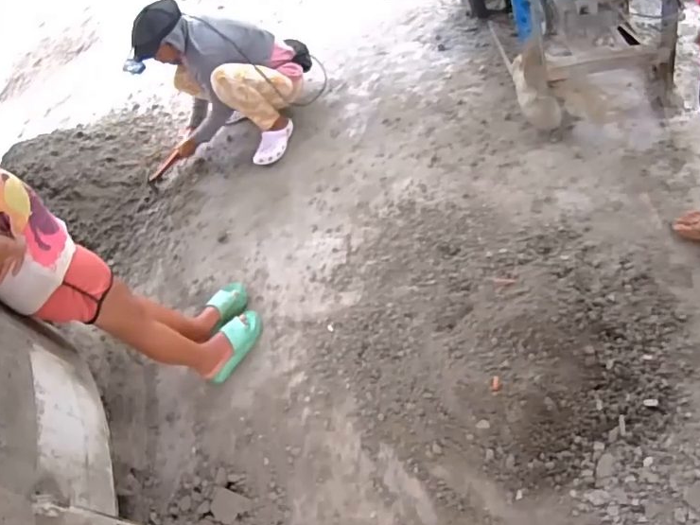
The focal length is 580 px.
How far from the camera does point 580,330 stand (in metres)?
1.407

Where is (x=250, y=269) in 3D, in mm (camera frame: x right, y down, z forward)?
(-340, 19, 1971)

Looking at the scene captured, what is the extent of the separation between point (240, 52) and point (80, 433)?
146.1 cm

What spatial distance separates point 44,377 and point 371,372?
0.858 m

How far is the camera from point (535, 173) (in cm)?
177.5

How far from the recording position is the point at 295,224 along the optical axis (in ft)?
6.507

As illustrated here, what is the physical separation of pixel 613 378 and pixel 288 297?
100.6 cm

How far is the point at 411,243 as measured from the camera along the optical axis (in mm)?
1793

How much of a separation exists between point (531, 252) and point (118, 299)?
111.9 cm

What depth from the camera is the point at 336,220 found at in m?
1.959

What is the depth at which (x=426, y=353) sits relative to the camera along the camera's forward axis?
1.510m

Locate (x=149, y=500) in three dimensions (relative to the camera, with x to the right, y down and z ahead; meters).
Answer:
(-0.636, 0.691, 1.598)

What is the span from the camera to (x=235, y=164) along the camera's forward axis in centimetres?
233.5

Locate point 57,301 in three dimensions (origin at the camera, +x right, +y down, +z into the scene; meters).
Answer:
(-0.644, 0.057, 1.164)

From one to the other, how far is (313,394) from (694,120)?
151.6 centimetres

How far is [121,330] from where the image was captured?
54.79 inches

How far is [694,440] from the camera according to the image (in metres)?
1.208
